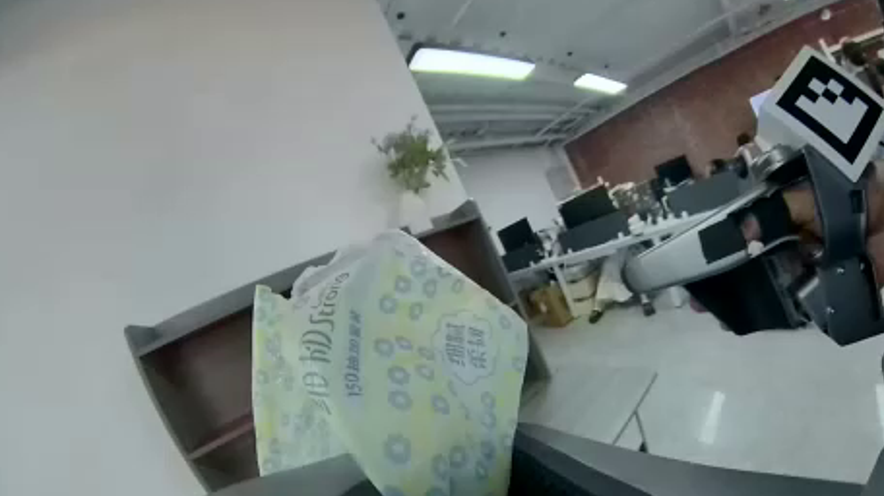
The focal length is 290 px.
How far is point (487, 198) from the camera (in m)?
3.84
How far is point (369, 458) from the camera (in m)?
0.07
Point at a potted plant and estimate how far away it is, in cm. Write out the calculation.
Position in the image: (415, 159)
Endpoints: (394, 181), (447, 164)
Size in pixels = √((447 - 394)² + (181 - 164)²) = 56 px
True size ≈ 16.1 cm
Distance = focal length × true size / size in pixels = 290 × 16.1 / 56 = 83.4 cm
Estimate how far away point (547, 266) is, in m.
3.00
